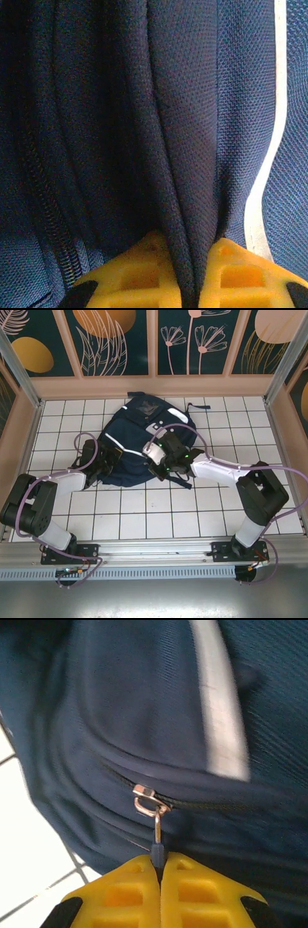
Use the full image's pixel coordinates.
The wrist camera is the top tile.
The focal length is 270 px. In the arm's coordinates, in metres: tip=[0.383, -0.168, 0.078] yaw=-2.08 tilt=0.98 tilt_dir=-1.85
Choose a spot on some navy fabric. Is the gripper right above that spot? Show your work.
Navy fabric: pixel (182, 188)
Where the gripper would land: (138, 233)
Offset right in the picture ≈ -0.009 m, after correcting for the viewing angle (in raw pixels, the point is right of the landing spot)
Offset up in the picture ≈ 0.029 m
Picture right, in the arm's axes = (cos(yaw), sin(yaw)) = (cos(-2.08), sin(-2.08)) = (-0.487, -0.873)
Picture up, in the arm's axes = (-sin(yaw), cos(yaw)) = (0.873, -0.487)
Move = offset right × picture right + offset up × picture up = -0.009 × (-0.487, -0.873) + 0.029 × (0.873, -0.487) = (0.030, -0.006) m
Target = tip + move = (0.383, -0.168) + (0.030, -0.006) = (0.413, -0.174) m
Length of the move = √(0.030² + (-0.006)²) = 0.031 m
Lined up (within 0.02 m)? 0.031 ≥ 0.02, so no
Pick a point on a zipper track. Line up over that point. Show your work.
Zipper track: pixel (40, 195)
Where the gripper would land: (138, 233)
Offset right in the picture ≈ -0.021 m
Offset up in the picture ≈ 0.017 m
Picture right, in the arm's axes = (cos(yaw), sin(yaw)) = (cos(-2.08), sin(-2.08)) = (-0.487, -0.873)
Picture up, in the arm's axes = (-sin(yaw), cos(yaw)) = (0.873, -0.487)
Move = offset right × picture right + offset up × picture up = -0.021 × (-0.487, -0.873) + 0.017 × (0.873, -0.487) = (0.025, 0.010) m
Target = tip + move = (0.383, -0.168) + (0.025, 0.010) = (0.408, -0.158) m
Length of the move = √(0.025² + 0.010²) = 0.027 m
Already lined up (within 0.02 m)? 0.027 ≥ 0.02, so no
